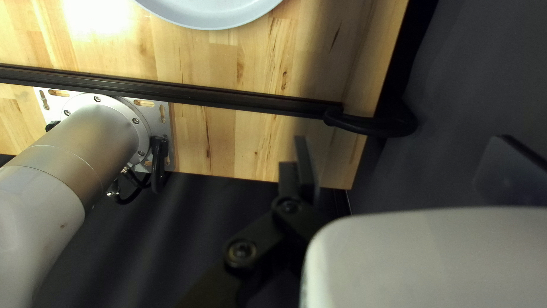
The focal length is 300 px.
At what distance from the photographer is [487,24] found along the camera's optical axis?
1.124 ft

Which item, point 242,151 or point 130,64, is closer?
point 130,64

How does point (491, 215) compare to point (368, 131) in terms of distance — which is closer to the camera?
point (491, 215)

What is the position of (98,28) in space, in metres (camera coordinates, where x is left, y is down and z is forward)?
(0.213, -0.152, 0.372)

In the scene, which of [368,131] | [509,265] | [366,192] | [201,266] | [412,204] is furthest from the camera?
[366,192]

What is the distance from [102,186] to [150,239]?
10.43 inches

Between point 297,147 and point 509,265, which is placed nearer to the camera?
point 509,265

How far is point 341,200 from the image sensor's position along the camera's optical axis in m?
0.738

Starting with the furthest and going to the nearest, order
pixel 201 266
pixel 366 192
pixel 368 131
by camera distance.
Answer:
pixel 366 192 → pixel 201 266 → pixel 368 131

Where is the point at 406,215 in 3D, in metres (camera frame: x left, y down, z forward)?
(-0.035, 0.016, 0.078)

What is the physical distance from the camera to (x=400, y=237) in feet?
0.235

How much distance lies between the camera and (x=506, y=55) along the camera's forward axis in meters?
0.315

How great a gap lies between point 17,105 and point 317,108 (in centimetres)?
43.3

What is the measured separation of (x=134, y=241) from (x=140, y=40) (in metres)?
0.384

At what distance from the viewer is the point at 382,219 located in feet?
0.252

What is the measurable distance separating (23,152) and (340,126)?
1.170 feet

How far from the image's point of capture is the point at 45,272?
26.9cm

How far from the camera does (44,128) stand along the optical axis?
0.461 m

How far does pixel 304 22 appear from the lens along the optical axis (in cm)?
35.5

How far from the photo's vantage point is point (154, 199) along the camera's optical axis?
65.1cm

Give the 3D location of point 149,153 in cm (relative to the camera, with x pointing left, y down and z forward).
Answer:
(18.7, 0.2, 46.8)

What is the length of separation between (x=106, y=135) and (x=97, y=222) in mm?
312

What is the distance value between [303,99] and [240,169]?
0.511 ft
